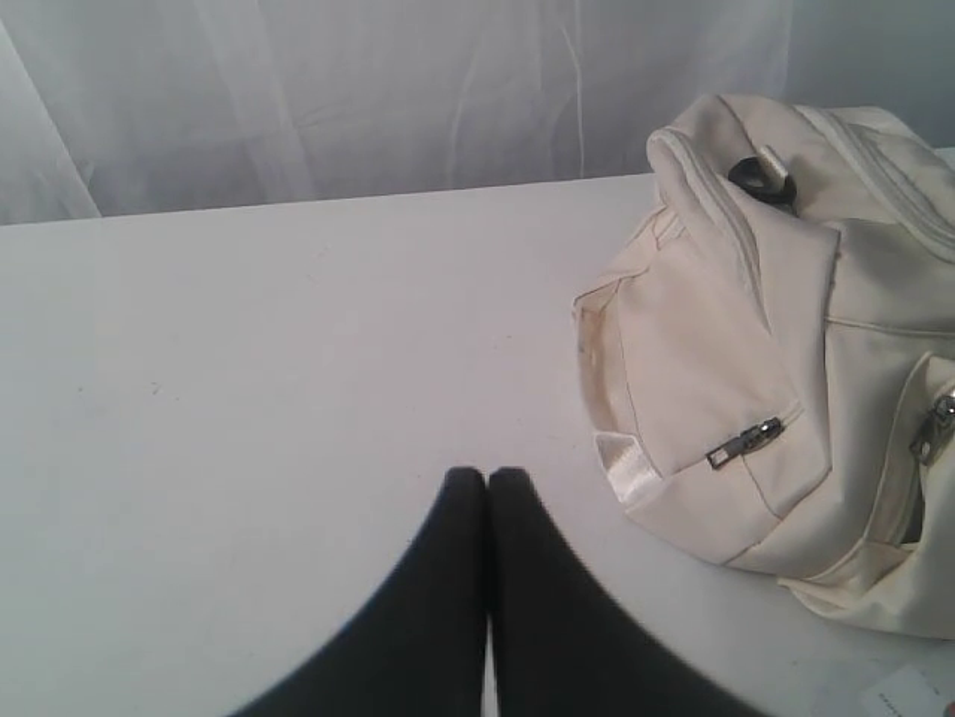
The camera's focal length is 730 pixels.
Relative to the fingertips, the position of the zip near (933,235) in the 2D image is higher.
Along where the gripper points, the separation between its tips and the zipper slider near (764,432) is 9.0 in.
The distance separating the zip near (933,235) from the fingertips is 10.0 in.
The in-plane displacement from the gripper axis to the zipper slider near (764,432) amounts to 5.7 in to the right and 4.3 in down.
